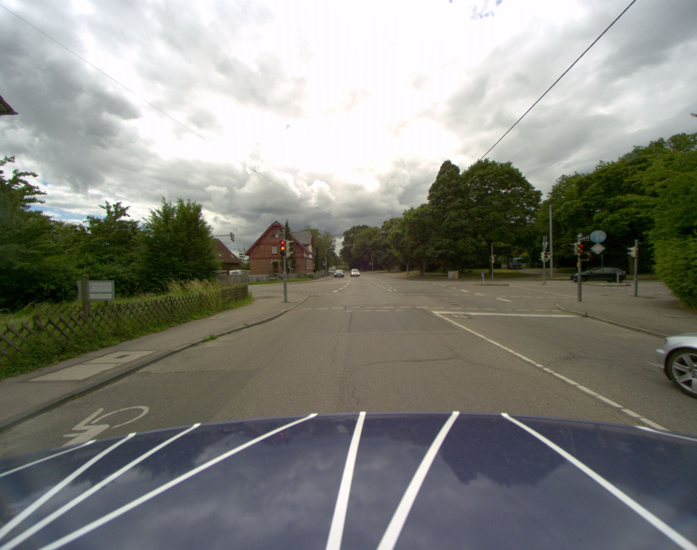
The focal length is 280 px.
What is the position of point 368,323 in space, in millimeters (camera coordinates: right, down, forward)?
(677, 1533, 8654)

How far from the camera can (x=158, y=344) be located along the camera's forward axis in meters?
6.84

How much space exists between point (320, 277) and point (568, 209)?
1487 inches

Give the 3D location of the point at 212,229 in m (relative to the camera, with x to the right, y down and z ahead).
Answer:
(-9.91, -3.36, 20.92)

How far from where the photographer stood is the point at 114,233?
67.4 ft

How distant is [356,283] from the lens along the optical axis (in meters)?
32.6

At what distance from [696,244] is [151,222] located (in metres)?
26.7

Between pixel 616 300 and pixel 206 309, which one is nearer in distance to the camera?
pixel 206 309

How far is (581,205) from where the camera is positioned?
102ft

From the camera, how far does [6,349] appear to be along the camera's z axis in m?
4.72

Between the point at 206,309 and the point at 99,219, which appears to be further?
the point at 99,219

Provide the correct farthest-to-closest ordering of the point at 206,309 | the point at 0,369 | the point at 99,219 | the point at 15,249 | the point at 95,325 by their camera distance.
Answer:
the point at 99,219 > the point at 15,249 > the point at 206,309 > the point at 95,325 > the point at 0,369

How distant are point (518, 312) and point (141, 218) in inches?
908

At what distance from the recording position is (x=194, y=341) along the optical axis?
23.1 feet

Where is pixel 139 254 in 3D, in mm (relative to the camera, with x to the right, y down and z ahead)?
(-13525, -1332, 18809)

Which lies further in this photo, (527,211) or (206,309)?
(527,211)

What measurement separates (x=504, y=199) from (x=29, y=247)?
42.3 metres

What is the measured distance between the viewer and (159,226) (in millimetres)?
18503

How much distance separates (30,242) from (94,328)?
15.4 metres

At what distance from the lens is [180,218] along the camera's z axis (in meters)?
19.2

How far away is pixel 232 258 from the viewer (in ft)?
217

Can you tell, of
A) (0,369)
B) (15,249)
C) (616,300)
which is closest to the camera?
(0,369)

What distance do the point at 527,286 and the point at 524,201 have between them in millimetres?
23360
